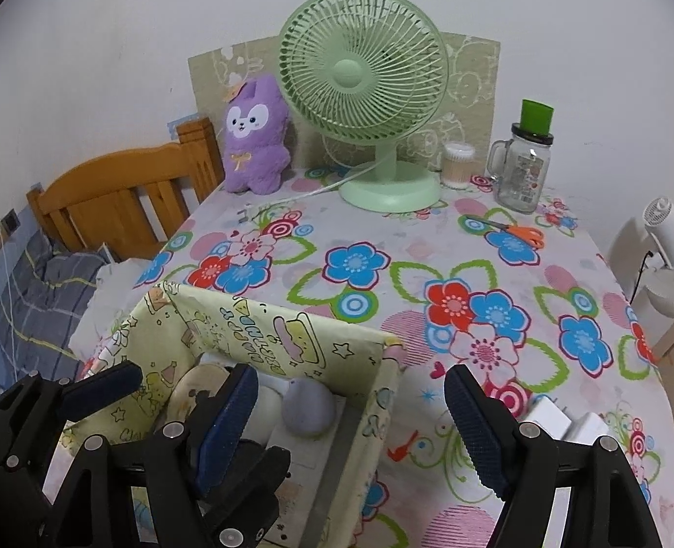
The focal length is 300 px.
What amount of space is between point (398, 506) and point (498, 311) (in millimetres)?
221

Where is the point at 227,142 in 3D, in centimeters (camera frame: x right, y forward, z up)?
(-20.0, 48.6, 24.0)

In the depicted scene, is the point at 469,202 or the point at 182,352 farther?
the point at 469,202

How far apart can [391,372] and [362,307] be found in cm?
16.3

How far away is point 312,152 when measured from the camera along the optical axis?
576 mm

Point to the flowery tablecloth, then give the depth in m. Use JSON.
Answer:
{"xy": [352, 268], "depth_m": 0.358}

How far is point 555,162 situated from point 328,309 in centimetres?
56.4

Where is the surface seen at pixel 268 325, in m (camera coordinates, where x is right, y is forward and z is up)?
(-0.045, 0.193, -0.034)

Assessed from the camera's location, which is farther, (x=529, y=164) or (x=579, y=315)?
(x=529, y=164)

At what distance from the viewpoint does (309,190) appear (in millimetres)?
519

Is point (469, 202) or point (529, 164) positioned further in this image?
point (469, 202)

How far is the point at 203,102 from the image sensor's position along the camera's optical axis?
0.516 metres

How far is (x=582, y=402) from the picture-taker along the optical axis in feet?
0.636

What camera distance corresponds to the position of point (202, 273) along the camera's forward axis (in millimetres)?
377

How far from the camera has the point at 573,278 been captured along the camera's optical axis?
31.1 centimetres

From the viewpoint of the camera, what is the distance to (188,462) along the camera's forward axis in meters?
0.063

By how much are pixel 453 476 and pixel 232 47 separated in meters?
0.707

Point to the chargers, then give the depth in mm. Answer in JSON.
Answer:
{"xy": [547, 417], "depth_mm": 173}

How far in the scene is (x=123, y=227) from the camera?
72.9 cm
